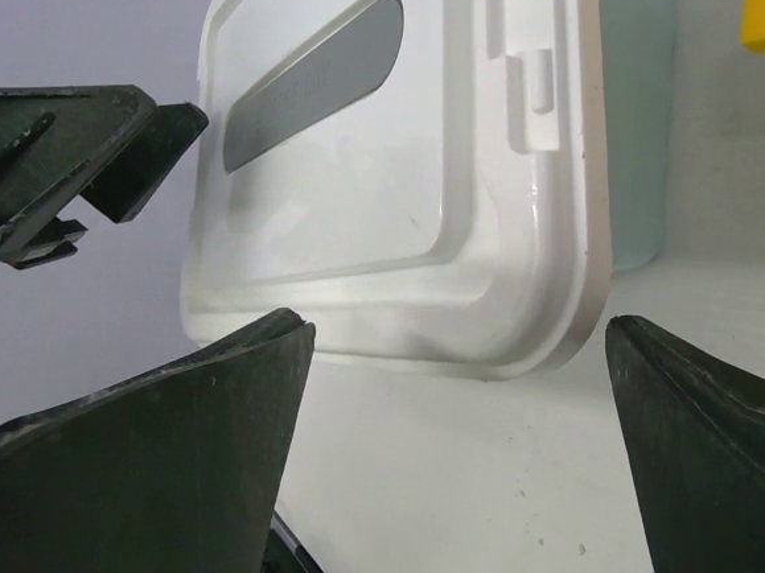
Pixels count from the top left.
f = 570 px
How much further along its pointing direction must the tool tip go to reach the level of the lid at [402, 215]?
approx. 40 millimeters
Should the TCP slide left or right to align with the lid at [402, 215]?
left
